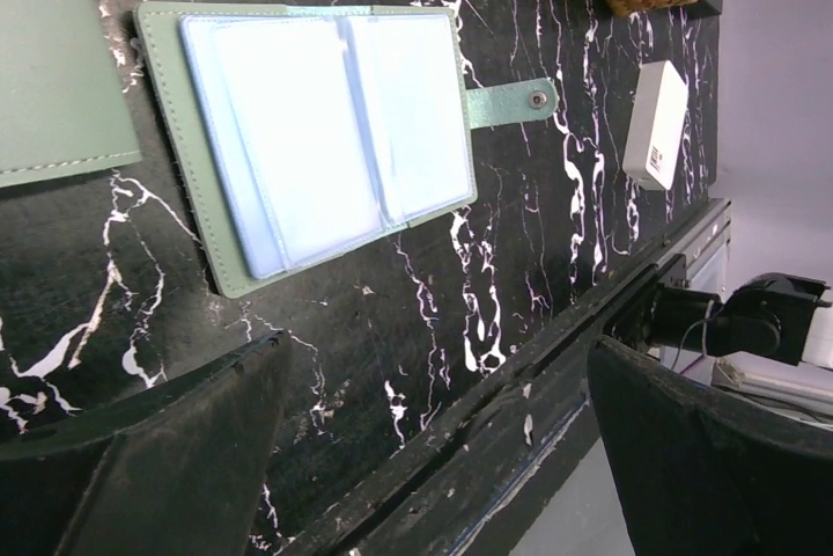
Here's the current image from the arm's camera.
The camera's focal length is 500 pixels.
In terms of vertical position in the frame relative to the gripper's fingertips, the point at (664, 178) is further up.
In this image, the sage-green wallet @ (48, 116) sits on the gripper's left.
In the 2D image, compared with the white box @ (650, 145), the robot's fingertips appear lower.
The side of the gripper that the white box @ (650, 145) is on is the right.
